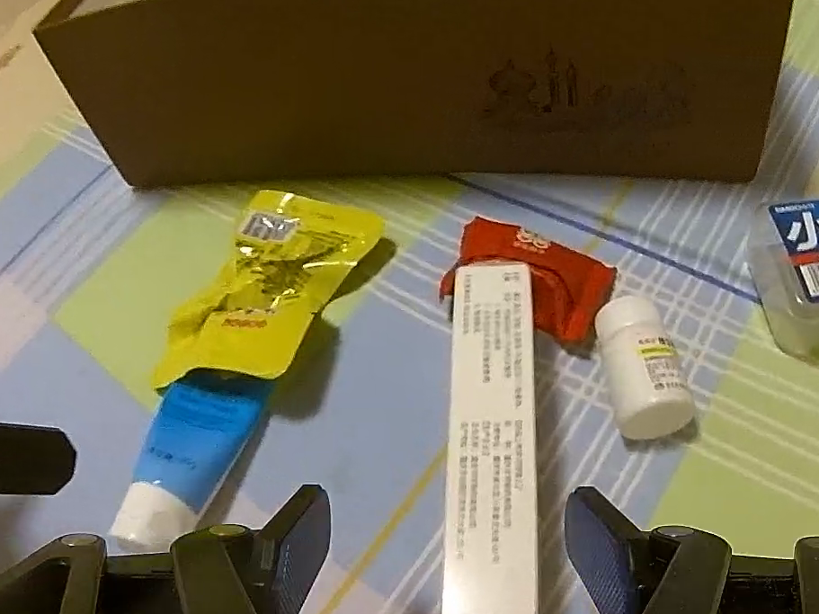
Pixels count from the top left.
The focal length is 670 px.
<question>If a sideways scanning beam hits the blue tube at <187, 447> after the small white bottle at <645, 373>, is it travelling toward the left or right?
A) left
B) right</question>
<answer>A)</answer>
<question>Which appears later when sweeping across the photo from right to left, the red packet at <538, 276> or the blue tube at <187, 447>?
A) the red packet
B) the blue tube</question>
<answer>B)</answer>
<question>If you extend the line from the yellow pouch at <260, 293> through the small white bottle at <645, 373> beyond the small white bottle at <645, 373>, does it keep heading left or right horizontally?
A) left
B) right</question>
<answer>B)</answer>
